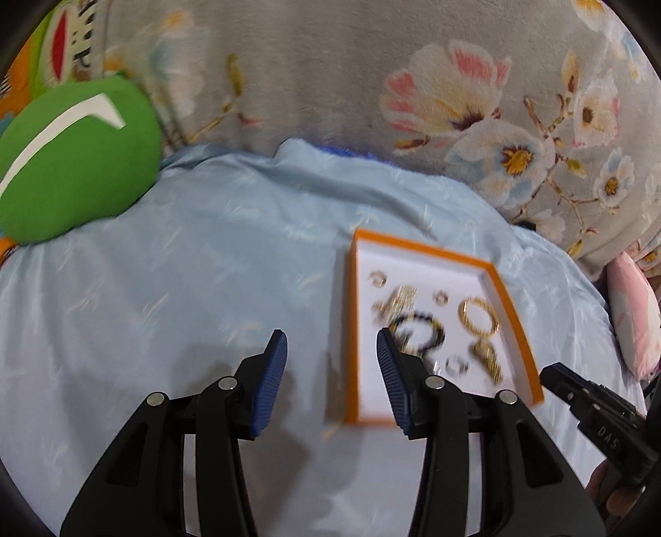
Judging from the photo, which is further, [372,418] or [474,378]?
[474,378]

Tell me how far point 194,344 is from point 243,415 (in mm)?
138

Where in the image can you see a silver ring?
(457,366)

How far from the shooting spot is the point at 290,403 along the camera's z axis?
0.538 feet

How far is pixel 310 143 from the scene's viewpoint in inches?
14.68

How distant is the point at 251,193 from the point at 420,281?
0.245m

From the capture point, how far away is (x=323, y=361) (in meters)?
0.196

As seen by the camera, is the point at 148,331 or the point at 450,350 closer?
the point at 148,331

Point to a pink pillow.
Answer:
[634,314]

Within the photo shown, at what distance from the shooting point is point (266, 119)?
33.5cm

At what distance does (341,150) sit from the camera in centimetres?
37.6

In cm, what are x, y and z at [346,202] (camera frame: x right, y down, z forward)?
(2.2, -9.1, 34.3)

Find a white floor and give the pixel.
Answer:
(428, 271)

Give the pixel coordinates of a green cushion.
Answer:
(70, 165)

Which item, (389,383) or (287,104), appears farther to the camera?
(287,104)

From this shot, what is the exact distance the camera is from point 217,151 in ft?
1.207

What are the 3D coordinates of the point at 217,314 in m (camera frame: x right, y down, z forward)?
(-0.096, 0.039, 0.200)

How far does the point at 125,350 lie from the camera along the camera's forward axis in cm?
14.9

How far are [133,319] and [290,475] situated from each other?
178 mm

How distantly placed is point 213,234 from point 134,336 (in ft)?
0.461

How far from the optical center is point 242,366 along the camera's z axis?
89 mm

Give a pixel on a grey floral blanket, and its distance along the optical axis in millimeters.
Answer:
[331, 70], 273 millimeters

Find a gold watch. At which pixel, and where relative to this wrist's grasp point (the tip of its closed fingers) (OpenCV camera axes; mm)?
[488, 357], offset (164, 59, 86)
